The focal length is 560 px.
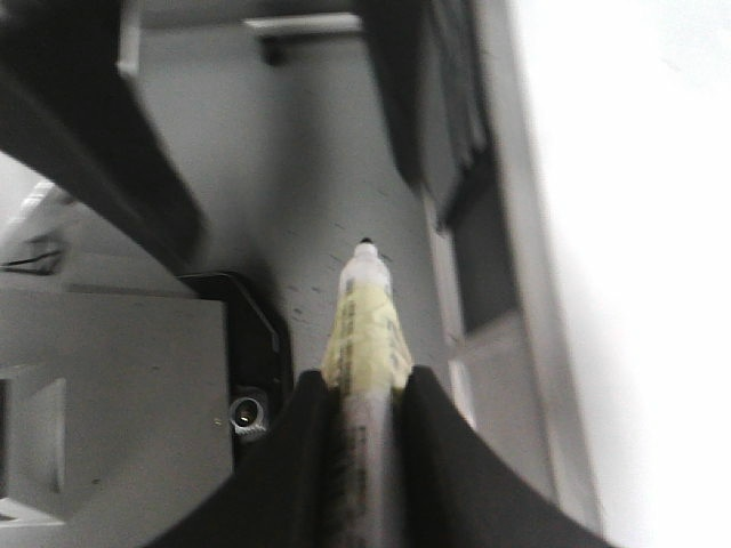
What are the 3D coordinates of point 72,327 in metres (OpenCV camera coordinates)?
(-0.289, 0.063, 0.548)

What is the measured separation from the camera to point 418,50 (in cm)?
19.4

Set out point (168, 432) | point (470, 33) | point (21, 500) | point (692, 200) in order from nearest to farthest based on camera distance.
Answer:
point (692, 200)
point (470, 33)
point (21, 500)
point (168, 432)

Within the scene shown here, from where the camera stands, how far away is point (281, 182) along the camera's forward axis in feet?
3.816

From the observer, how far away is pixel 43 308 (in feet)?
1.705

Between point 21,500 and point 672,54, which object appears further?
point 21,500

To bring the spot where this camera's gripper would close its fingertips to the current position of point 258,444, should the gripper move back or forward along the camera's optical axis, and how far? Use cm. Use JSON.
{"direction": "back", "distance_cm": 3.2}

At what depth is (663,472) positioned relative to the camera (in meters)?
0.234

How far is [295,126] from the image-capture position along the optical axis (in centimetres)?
119.8

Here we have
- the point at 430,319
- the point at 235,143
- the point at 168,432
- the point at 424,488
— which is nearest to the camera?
the point at 424,488

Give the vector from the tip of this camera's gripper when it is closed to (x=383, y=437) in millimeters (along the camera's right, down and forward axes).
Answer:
(1, -3, -26)

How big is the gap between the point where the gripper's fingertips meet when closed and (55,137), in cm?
10.4

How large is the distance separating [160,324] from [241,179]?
0.530m

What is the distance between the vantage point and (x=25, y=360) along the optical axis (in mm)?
486

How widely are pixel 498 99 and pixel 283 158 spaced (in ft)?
3.014

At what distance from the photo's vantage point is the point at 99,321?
0.588 meters

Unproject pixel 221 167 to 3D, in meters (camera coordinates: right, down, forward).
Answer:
(-0.311, -0.198, 1.168)

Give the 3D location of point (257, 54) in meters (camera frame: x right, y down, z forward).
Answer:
(-0.246, -0.456, 1.232)

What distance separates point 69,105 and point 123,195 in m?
0.033

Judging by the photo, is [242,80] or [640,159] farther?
[242,80]

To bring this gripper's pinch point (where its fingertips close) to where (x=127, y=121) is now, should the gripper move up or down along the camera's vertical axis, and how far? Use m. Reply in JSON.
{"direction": "up", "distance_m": 0.072}

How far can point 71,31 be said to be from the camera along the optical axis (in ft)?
0.392

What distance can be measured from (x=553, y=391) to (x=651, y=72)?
0.507 feet

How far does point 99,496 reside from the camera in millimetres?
518

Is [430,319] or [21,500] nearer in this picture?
[21,500]

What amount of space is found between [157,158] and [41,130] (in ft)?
0.141

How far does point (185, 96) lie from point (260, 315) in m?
0.542
